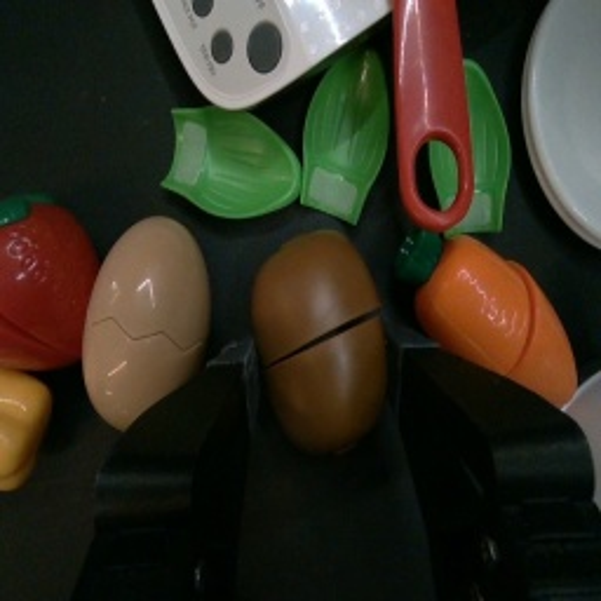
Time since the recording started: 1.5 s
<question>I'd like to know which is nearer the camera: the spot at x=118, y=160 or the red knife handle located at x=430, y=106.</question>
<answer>The red knife handle located at x=430, y=106 is closer.</answer>
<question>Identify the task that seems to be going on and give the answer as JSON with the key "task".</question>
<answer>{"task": "grasping the brown toy food piece with the gripper"}</answer>
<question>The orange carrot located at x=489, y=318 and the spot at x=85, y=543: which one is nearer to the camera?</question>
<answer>That would be the orange carrot located at x=489, y=318.</answer>
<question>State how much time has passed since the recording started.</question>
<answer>1.5 seconds</answer>
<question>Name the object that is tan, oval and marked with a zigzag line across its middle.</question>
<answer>It is a toy egg.</answer>
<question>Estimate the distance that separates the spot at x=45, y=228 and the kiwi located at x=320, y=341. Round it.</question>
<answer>That's roughly 10 cm.</answer>
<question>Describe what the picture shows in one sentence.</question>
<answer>A black two-fingered gripper is positioned around a brown toy food piece on a dark surface, with other toy foods, green leaf-shaped pieces, white dishes, a red handle and a white device with buttons nearby.</answer>
